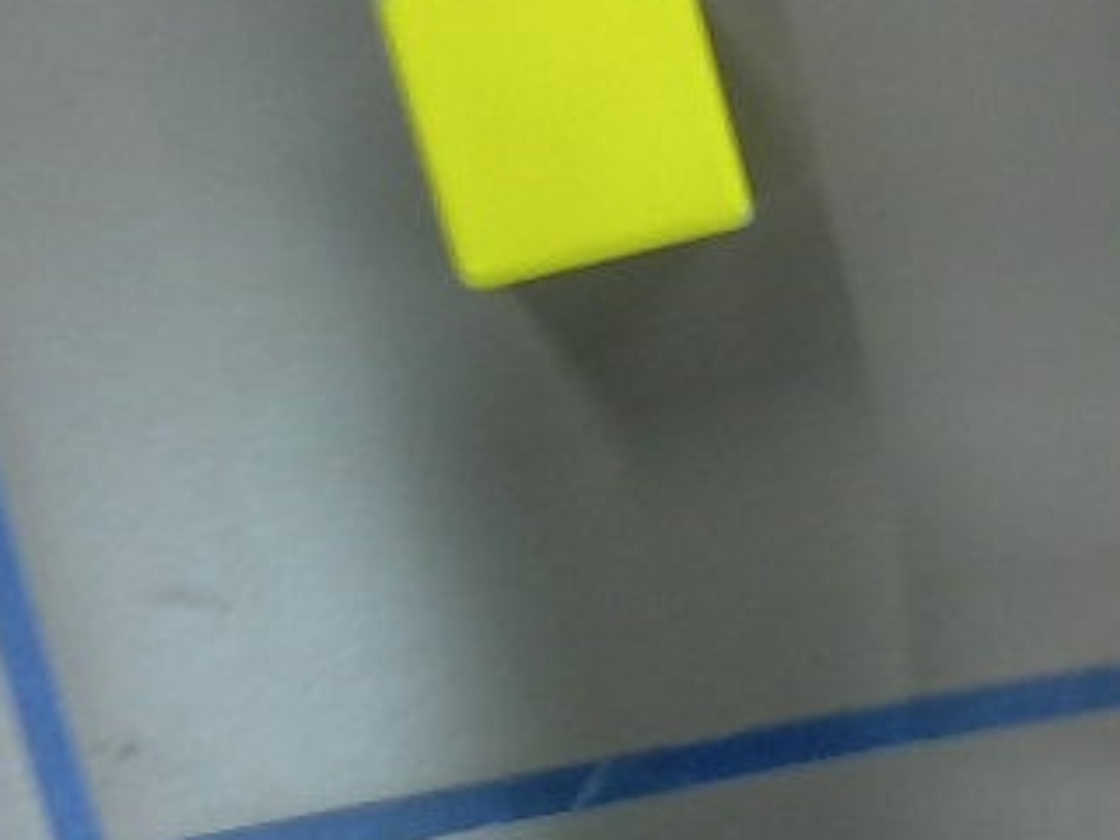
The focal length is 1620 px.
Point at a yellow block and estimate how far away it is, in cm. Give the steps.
Location: (558, 71)
Endpoints: (416, 145), (711, 66)
Apparent span = √((711 − 416)² + (145 − 66)²) = 305 px
Physical span ≈ 4.9 cm
Distance = focal length × physical span / apparent span = 1620 × 4.9 / 305 = 26.0 cm
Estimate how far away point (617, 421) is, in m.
0.319
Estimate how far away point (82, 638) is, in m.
0.321
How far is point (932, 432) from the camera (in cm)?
32.2
